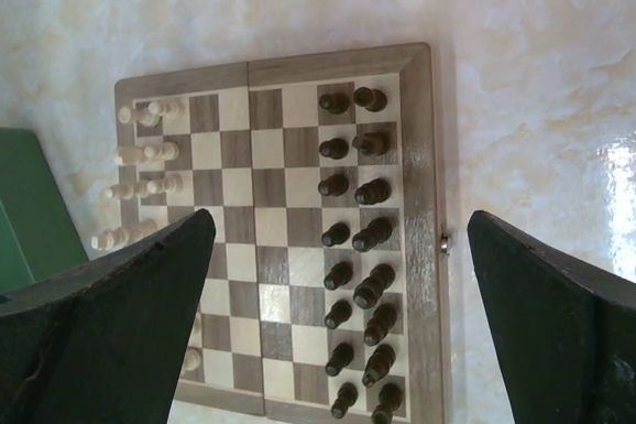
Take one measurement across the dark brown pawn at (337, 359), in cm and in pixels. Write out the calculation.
Physical span ≈ 2.6 cm
Endpoints: (325, 372), (351, 346)
Apparent span = √((351 - 325)² + (372 - 346)²) = 37 px
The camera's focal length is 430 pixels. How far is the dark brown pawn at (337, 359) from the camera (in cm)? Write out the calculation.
Depth = focal length · physical span / apparent span = 430 · 2.6 / 37 = 30.2 cm
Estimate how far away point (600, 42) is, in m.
0.283
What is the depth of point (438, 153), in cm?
32.0
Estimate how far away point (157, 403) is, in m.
0.105
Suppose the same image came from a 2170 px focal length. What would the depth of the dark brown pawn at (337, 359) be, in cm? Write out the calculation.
Depth = focal length · physical span / apparent span = 2170 · 2.6 / 37 = 152.5 cm
